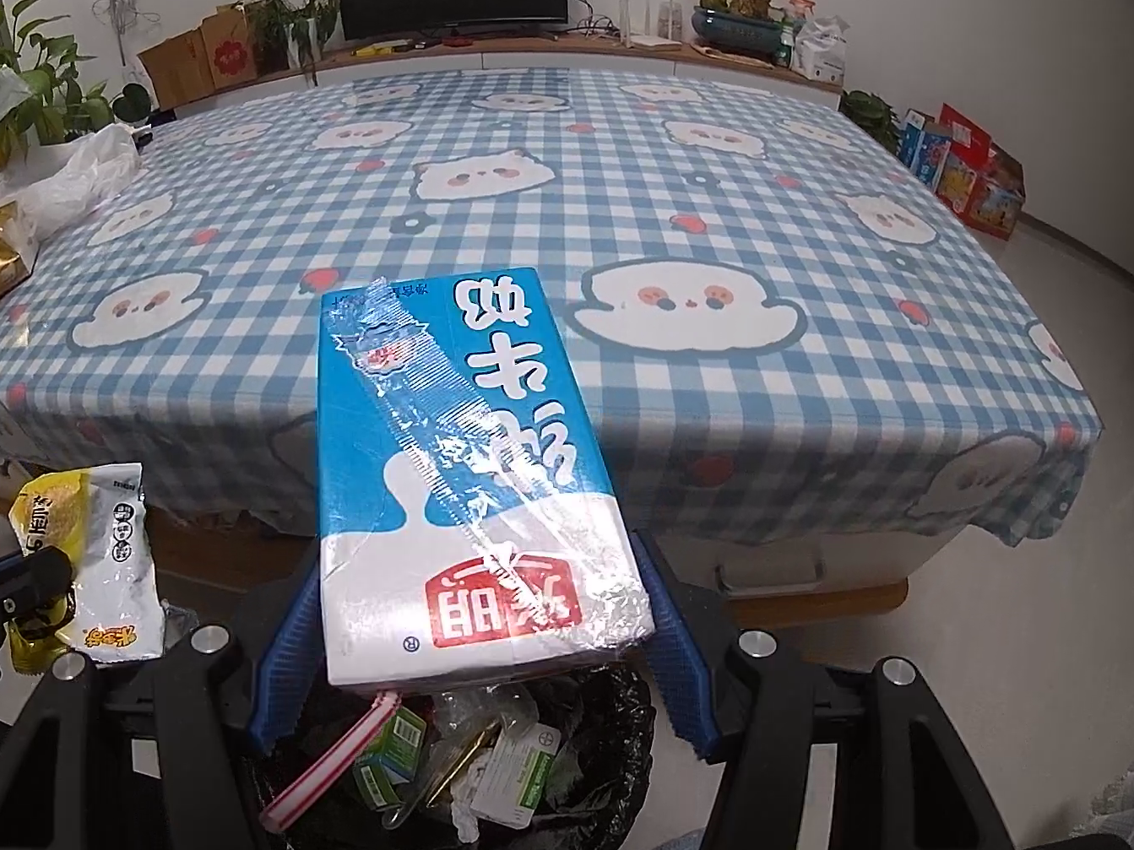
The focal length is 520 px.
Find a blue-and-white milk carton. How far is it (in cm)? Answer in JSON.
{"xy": [469, 476], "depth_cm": 11.1}
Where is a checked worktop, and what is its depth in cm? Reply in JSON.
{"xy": [647, 197], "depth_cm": 32.1}
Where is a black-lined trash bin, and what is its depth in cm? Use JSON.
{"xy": [569, 830], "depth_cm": 28.8}
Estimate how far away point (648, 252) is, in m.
0.28
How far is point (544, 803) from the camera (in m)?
0.38
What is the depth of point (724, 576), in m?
0.37
